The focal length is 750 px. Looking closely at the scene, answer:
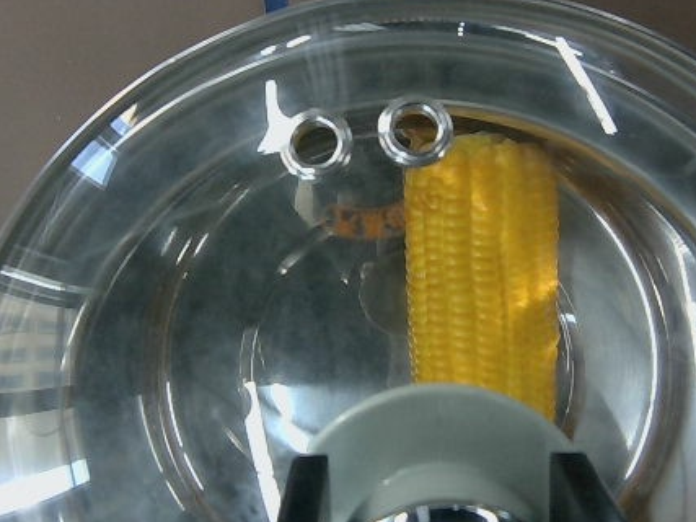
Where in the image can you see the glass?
(134,362)

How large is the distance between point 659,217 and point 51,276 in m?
0.171

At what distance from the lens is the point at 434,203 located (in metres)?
0.232

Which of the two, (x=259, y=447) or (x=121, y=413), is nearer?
(x=121, y=413)

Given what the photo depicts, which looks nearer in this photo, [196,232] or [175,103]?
[175,103]

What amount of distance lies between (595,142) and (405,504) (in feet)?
0.379

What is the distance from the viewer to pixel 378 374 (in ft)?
0.926

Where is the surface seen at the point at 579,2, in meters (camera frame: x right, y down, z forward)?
(0.097, -0.108, 0.304)

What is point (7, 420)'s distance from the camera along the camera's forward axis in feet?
0.676

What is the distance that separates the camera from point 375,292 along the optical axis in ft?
0.906

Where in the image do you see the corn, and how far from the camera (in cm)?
[483,268], 23.3 cm

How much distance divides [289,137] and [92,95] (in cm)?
15.4

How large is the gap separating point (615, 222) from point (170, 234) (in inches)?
5.46

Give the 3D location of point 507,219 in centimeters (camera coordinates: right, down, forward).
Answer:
(4.9, -1.3, 22.9)

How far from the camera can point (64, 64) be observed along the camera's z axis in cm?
32.7

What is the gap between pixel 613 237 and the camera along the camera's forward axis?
9.62 inches

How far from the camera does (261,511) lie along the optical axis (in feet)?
0.897

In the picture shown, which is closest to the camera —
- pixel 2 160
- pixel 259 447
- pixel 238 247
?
pixel 238 247

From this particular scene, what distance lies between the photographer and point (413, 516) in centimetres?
14.2
